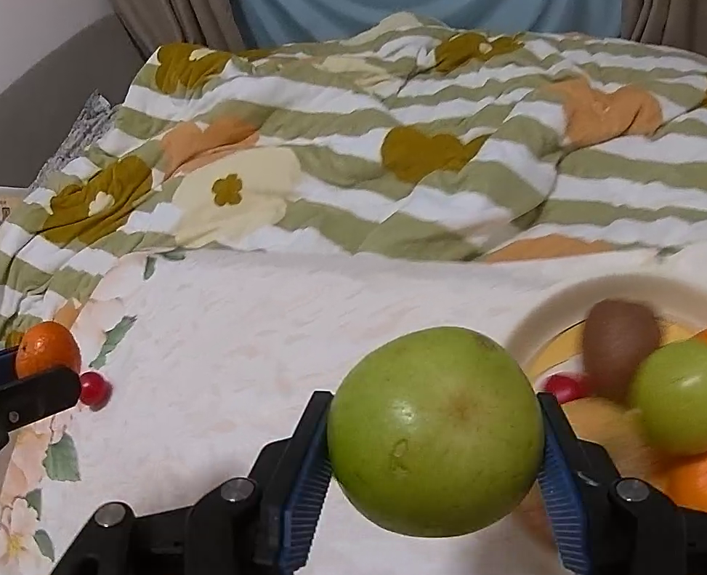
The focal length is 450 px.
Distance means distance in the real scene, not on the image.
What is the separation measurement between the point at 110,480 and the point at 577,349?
1.222ft

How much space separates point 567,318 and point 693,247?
0.137m

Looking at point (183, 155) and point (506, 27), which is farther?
point (506, 27)

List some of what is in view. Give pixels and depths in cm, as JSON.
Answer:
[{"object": "smaller green apple", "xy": [688, 407], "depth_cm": 14.8}, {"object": "large green apple", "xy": [434, 440], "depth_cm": 8.2}, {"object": "tomato", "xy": [94, 389], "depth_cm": 35.0}, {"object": "kiwi", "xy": [620, 336], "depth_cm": 21.4}]

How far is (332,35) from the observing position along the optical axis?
4.659 feet

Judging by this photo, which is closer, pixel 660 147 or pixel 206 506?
pixel 206 506

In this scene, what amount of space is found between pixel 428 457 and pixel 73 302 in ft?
3.140

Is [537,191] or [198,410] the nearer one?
[198,410]

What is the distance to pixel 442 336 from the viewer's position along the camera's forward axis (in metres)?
0.097

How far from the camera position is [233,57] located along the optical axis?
98.8 centimetres

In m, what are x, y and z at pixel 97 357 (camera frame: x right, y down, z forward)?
(-0.266, 0.068, 0.400)

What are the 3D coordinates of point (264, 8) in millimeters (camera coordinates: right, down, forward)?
(-368, -1012, 1391)

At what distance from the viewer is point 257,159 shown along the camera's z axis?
0.806 metres

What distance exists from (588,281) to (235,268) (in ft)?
1.002

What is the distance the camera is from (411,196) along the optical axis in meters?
0.619

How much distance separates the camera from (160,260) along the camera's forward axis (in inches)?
18.21

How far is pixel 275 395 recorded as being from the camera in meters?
0.313

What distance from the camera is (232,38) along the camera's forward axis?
4.523 ft
